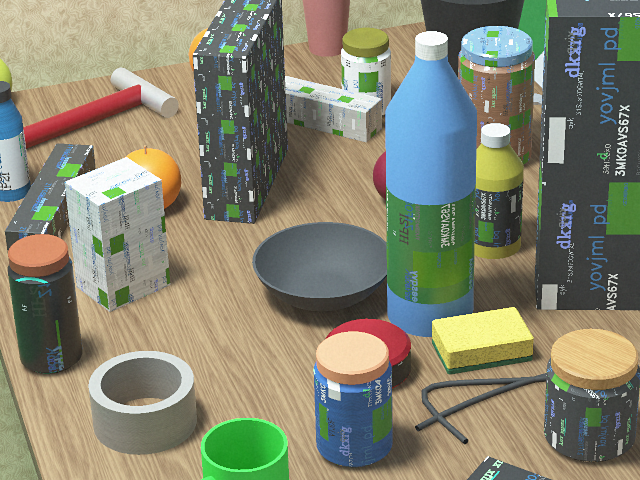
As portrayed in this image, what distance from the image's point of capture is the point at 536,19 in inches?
178.48

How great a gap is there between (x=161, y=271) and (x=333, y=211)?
23.6cm

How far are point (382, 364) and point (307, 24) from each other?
2.782 feet

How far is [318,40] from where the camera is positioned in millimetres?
2383

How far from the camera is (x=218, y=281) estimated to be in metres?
1.951

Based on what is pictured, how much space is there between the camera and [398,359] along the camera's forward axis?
5.798 ft

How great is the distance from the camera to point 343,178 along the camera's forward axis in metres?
2.127

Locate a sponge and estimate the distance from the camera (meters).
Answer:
[482,340], 1.796 meters

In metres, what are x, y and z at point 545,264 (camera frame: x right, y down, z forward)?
(0.228, 0.025, 1.859)

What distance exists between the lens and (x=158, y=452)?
1.709 metres

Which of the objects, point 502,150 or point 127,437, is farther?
point 502,150

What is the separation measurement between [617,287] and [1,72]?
0.834m

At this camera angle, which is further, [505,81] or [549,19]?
[505,81]

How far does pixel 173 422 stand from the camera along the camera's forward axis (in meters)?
1.701

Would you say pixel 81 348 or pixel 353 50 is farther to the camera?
pixel 353 50

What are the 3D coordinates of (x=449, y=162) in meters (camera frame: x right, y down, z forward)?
(0.123, -0.074, 1.749)

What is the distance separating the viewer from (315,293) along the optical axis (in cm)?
191.9

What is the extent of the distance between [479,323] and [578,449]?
20.2 centimetres
